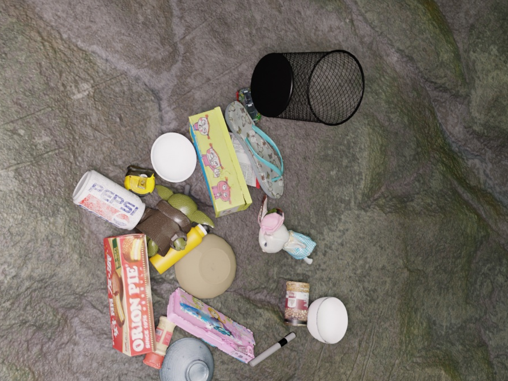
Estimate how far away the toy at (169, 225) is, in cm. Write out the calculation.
Edges: (149, 257), (206, 214)
True span ~ 15.1 cm
Span in the image = sqrt((206 - 149)**2 + (257 - 214)**2) = 71 px
Focal length ~ 520 px
Depth = focal length * true span / span in the image = 520 * 15.1 / 71 = 110.6 cm
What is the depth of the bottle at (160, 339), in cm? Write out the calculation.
Edges: (168, 320), (150, 366)
True span ~ 10.8 cm
Span in the image = sqrt((168 - 150)**2 + (366 - 320)**2) = 49 px
Depth = focal length * true span / span in the image = 520 * 10.8 / 49 = 114.6 cm
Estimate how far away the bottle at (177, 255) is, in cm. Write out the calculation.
Edges: (153, 266), (207, 227)
True span ~ 14.6 cm
Span in the image = sqrt((207 - 153)**2 + (266 - 227)**2) = 67 px
Depth = focal length * true span / span in the image = 520 * 14.6 / 67 = 113.3 cm
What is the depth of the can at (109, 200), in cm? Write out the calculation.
Edges: (77, 183), (141, 218)
True span ~ 15.0 cm
Span in the image = sqrt((141 - 77)**2 + (218 - 183)**2) = 73 px
Depth = focal length * true span / span in the image = 520 * 15.0 / 73 = 106.8 cm
